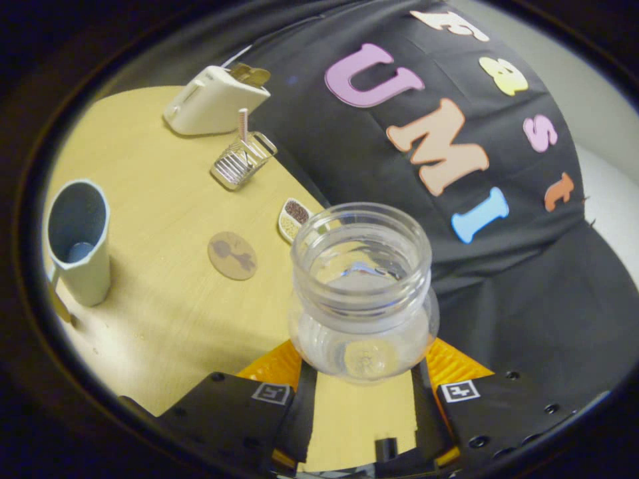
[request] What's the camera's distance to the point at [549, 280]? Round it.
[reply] 22in
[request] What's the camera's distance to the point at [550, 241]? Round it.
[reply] 25in
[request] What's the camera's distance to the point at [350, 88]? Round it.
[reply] 24in
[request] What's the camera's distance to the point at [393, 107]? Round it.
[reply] 24in
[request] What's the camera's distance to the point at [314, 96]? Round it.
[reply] 25in
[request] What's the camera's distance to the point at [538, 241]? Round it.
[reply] 26in
